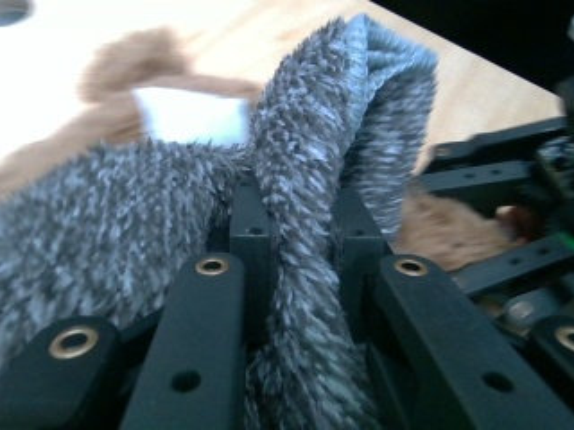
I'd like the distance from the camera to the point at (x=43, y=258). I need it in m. 0.092m
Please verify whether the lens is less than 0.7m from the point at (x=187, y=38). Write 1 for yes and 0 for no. 1
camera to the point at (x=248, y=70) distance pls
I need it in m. 0.310m
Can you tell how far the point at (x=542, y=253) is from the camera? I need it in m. 0.151m
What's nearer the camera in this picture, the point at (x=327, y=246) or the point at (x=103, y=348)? the point at (x=103, y=348)
